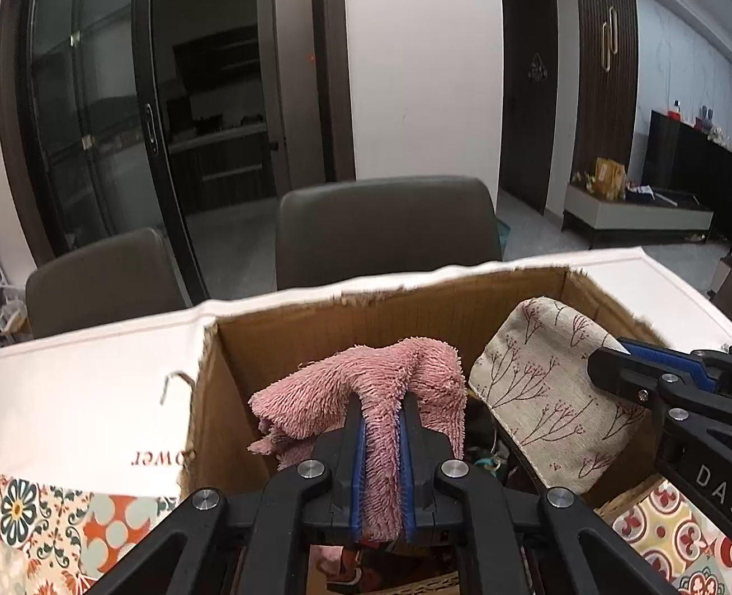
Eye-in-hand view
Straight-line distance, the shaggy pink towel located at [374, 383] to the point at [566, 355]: 10.0 centimetres.
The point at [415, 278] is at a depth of 48.4 centimetres.
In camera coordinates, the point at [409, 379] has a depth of 11.7 centimetres.
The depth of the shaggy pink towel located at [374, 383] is 11.1 centimetres.
